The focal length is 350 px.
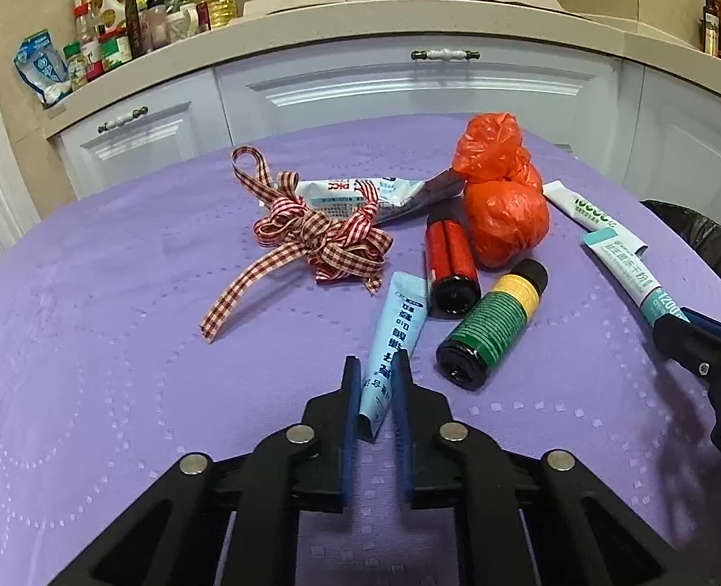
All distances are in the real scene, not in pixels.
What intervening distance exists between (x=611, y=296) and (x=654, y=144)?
617 millimetres

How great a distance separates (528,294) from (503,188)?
0.059 meters

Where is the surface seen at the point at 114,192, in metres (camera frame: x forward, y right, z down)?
(0.364, -0.329, -0.130)

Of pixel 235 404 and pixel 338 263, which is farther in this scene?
pixel 338 263

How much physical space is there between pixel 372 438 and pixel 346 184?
5.86 inches

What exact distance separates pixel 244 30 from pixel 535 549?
63.3 centimetres

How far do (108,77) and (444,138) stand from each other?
60.1cm

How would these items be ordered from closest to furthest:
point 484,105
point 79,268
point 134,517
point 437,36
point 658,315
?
point 134,517
point 658,315
point 79,268
point 437,36
point 484,105

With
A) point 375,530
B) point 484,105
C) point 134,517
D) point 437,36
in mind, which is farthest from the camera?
point 484,105

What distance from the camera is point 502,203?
156 millimetres

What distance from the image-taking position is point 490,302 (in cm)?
13.4

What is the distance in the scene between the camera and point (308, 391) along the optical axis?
0.138 metres

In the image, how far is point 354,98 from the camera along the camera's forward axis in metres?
0.528

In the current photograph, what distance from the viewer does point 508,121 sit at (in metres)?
0.175

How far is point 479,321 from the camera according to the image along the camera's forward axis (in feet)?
0.416

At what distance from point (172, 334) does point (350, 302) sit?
9.9 centimetres

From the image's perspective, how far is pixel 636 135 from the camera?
50.2 cm

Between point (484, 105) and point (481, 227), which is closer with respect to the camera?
point (481, 227)

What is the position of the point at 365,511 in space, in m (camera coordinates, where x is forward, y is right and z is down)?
(0.100, 0.001, 0.073)

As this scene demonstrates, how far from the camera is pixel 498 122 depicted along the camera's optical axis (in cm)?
17.3

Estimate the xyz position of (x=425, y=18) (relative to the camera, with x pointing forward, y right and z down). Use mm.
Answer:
(419, 99, -435)

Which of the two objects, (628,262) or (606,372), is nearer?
(606,372)

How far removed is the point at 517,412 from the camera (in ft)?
0.389
